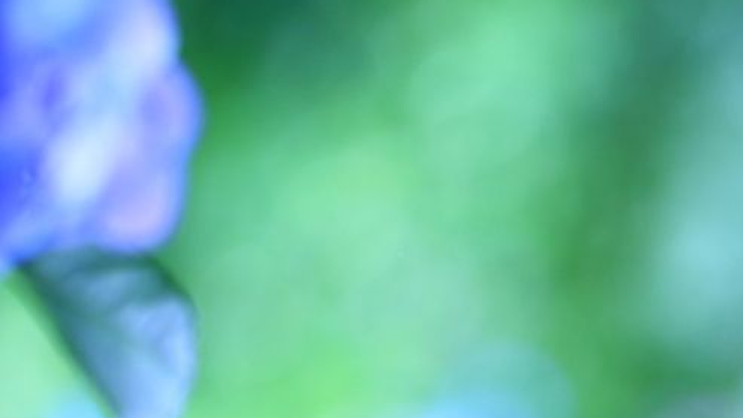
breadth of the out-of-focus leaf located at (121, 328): 4.8 centimetres
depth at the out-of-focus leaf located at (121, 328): 95.7 centimetres
